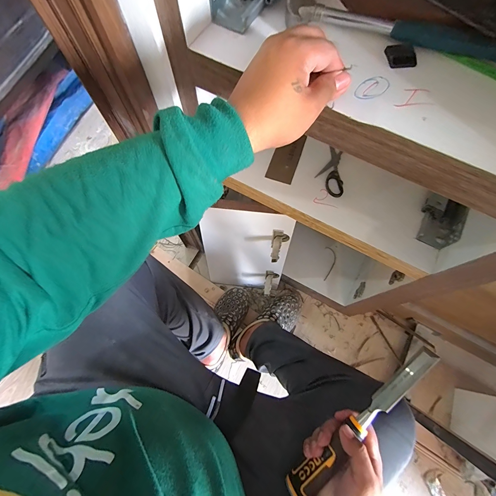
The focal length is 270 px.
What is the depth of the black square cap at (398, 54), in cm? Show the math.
Opposite edges: (385, 55), (416, 55)
Actual size ≈ 3.4 cm
Size in pixels = 416 - 385 = 31 px
Depth = focal length · actual size / size in pixels = 270 · 3.4 / 31 = 29.6 cm
